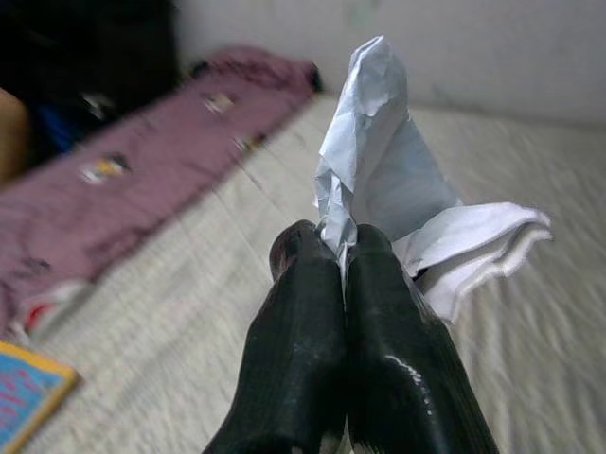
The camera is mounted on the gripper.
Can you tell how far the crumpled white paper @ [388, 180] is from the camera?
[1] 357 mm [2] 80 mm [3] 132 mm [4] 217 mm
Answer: [3] 132 mm
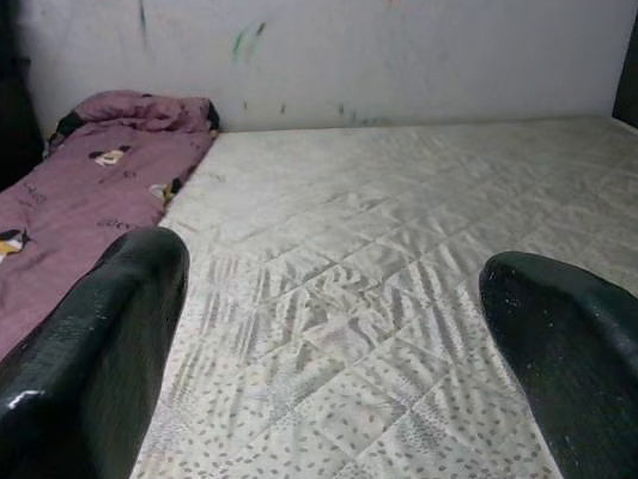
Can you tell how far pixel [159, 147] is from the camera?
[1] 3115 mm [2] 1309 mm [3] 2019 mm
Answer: [2] 1309 mm
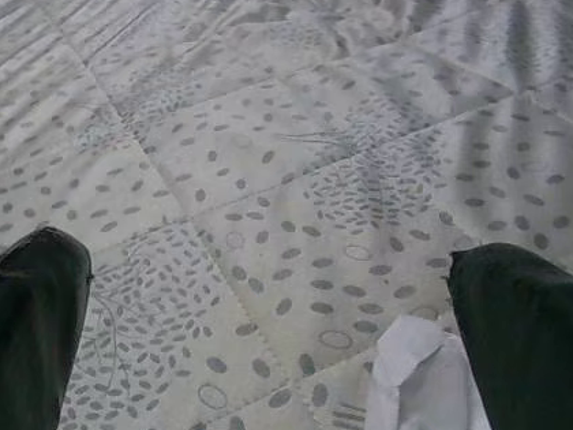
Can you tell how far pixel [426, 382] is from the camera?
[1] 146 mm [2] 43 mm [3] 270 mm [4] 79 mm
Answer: [1] 146 mm
